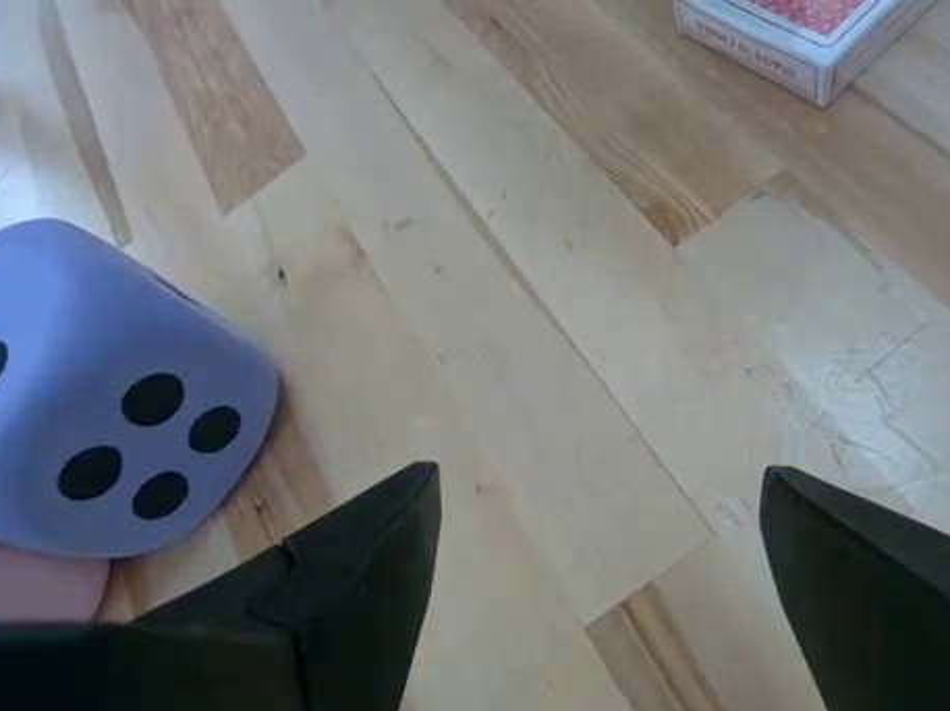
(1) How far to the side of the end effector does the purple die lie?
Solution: 0.135 m left.
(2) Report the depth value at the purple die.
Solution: About 0.178 m.
